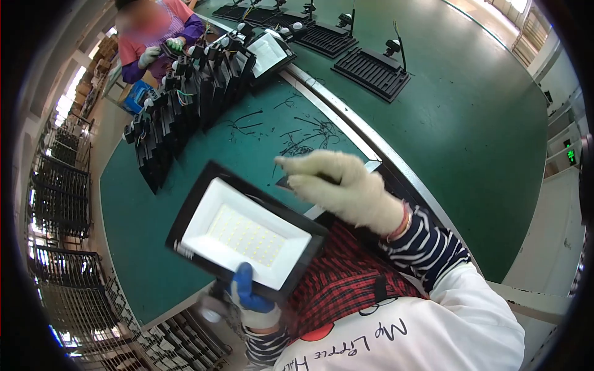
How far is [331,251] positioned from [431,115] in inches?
17.71

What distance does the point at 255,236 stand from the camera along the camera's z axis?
0.783 feet

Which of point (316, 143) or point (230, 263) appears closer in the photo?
point (230, 263)

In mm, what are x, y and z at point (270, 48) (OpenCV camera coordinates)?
(-94, -359, 409)

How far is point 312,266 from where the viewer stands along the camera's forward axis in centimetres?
51.3

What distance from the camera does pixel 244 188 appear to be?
0.747 ft

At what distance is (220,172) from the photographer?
209 millimetres

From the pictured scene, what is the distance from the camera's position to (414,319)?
0.558 ft

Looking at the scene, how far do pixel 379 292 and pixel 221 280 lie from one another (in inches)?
10.86

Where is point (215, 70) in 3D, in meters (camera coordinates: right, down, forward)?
(-0.218, -0.271, 0.363)

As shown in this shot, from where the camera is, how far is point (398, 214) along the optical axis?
9.00 inches

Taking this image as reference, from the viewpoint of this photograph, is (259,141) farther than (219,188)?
Yes

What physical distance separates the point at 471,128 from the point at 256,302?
0.628 m

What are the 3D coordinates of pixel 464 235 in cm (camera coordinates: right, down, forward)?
(35.6, 11.6, 30.4)

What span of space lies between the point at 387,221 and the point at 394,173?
196mm

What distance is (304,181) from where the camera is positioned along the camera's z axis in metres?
0.216

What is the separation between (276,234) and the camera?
9.89 inches

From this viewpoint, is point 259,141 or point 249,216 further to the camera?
point 259,141

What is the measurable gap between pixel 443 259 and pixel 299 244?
0.768 ft

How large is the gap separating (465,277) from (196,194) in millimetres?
382

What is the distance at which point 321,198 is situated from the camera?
0.707 feet
